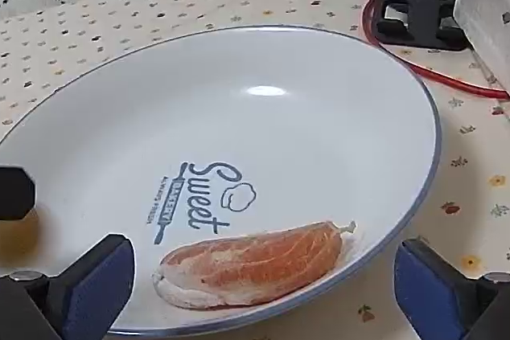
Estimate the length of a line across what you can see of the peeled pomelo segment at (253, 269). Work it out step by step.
Actual size ≈ 7.0 cm
Opposite edges: (156, 286), (344, 254)
Apparent size = √((344 − 156)² + (286 − 254)²) = 191 px
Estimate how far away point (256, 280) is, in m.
0.198
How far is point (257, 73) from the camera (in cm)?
32.0
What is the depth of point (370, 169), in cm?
25.1
